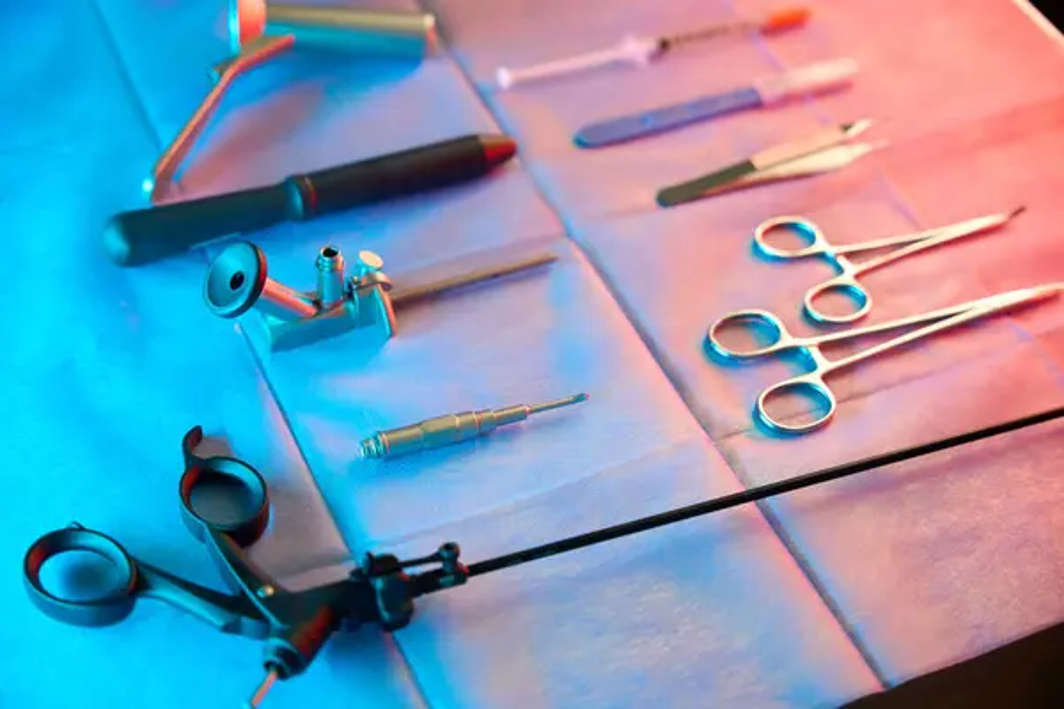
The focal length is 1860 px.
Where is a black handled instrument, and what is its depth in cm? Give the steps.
Position in the image: (302, 199)
Endpoints: (103, 241), (515, 146)
Size in the image = sqrt((515 - 103)**2 + (241 - 146)**2) = 423 px
Actual size ~ 18.1 cm
Distance = focal length * actual size / size in the image = 1860 * 18.1 / 423 = 79.6 cm
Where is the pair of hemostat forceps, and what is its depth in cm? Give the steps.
Position in the image: (860, 268)
Endpoints: (765, 254), (1024, 208)
Size in the image = sqrt((1024 - 765)**2 + (254 - 208)**2) = 263 px
Actual size ~ 11.6 cm
Distance = focal length * actual size / size in the image = 1860 * 11.6 / 263 = 82.0 cm
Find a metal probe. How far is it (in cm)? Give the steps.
Position in the image: (453, 428)
Endpoints: (360, 451), (586, 397)
Size in the image = sqrt((586 - 360)**2 + (451 - 397)**2) = 232 px
Actual size ~ 9.2 cm
Distance = focal length * actual size / size in the image = 1860 * 9.2 / 232 = 73.8 cm
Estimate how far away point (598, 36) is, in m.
0.90
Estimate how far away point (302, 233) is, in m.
0.81
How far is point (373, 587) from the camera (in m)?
0.68
